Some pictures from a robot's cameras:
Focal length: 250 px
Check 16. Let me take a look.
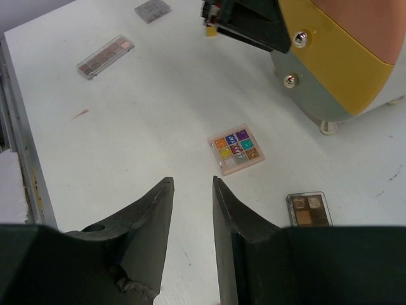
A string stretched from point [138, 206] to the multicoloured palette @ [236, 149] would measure 318 mm.
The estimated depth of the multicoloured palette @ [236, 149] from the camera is 404 mm.
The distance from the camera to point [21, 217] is 400 mm.
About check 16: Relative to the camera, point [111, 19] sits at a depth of 624 mm.
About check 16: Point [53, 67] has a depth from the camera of 569 mm.
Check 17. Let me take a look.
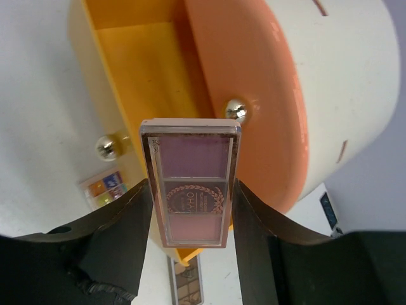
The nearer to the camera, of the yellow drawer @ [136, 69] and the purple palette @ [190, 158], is the purple palette.
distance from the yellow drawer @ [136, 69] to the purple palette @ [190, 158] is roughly 162 mm
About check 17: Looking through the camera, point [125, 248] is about 90 mm away.
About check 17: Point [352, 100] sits 188 mm from the camera.
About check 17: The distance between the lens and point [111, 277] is 77 mm.
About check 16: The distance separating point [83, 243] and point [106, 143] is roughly 436 mm.
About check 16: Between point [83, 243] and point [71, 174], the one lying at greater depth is point [71, 174].
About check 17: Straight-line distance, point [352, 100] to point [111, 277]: 198 mm.
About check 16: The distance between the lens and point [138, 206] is 97 mm.
